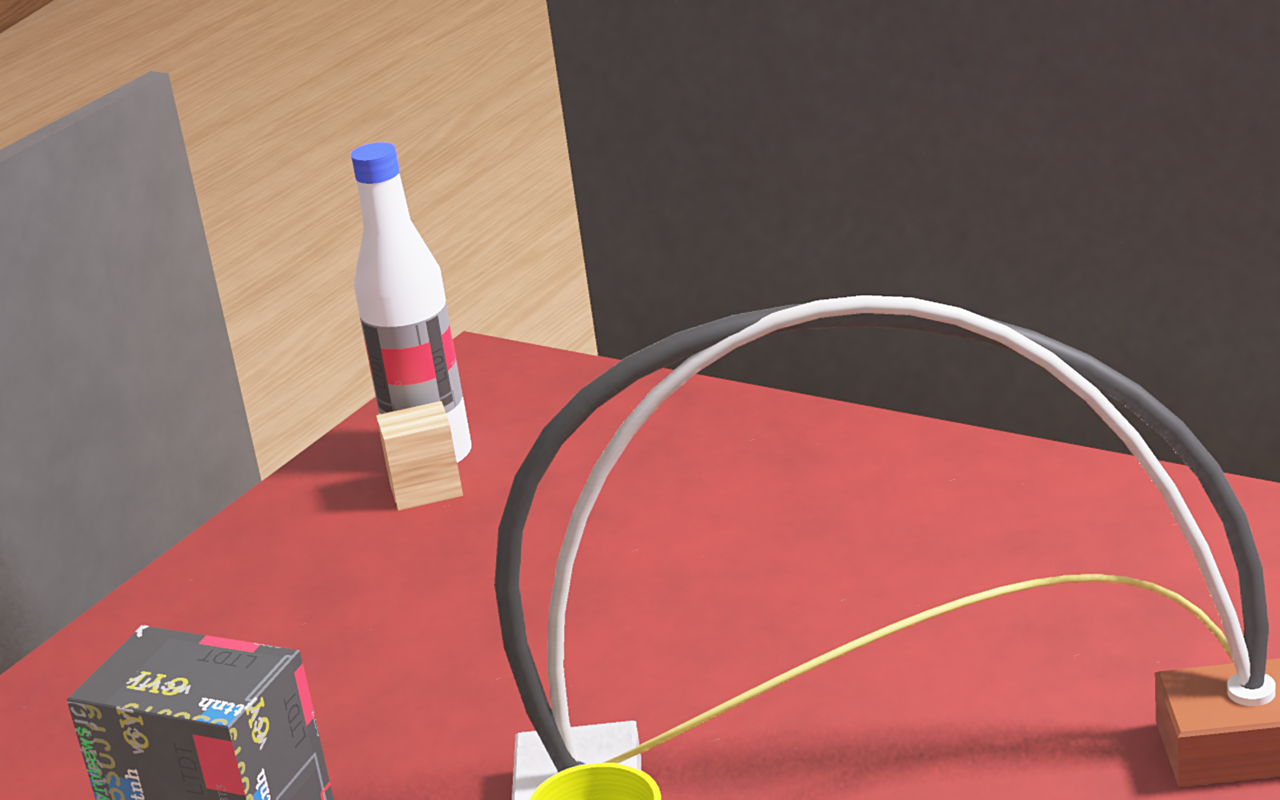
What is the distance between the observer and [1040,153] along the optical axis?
169.2cm

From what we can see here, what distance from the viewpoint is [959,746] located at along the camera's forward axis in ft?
4.251

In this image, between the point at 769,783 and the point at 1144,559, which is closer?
the point at 769,783

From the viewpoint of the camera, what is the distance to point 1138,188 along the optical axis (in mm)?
1662

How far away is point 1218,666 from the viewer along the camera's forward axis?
1.270 metres

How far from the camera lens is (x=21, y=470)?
183.4 centimetres

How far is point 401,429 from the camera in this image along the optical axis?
62.29 inches

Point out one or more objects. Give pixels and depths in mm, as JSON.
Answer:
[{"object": "block", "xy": [420, 455], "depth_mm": 1585}]

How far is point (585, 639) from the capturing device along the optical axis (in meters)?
1.433

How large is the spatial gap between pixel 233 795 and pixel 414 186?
3.053m

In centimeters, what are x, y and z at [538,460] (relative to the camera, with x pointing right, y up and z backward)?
(-5.1, -3.1, -118.6)

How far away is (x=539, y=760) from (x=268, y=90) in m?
3.494

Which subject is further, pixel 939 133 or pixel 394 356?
pixel 939 133

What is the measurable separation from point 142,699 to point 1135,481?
700 millimetres

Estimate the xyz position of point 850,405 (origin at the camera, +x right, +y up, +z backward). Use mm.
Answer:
(149, -4, -1652)

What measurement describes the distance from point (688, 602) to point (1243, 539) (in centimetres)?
37.1

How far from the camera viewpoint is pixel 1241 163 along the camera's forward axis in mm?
1610

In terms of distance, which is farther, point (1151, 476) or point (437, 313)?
point (437, 313)
